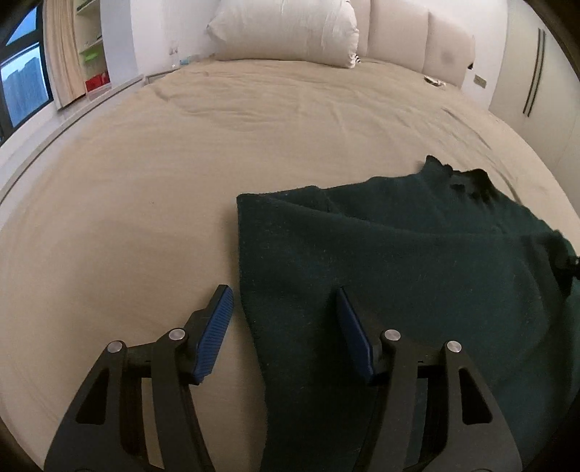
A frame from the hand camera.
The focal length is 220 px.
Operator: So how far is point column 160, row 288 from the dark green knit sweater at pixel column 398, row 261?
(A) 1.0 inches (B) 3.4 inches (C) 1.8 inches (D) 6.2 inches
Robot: (D)
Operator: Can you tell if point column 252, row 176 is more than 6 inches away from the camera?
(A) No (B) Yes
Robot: (B)
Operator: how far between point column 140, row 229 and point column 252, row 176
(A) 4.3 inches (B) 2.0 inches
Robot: (A)
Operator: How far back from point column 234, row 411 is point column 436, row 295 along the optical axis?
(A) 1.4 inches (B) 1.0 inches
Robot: (A)
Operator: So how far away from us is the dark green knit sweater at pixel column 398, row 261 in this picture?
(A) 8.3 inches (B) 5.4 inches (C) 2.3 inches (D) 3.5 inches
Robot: (B)
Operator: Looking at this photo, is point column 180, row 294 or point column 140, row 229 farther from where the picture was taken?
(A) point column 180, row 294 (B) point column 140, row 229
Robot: (B)
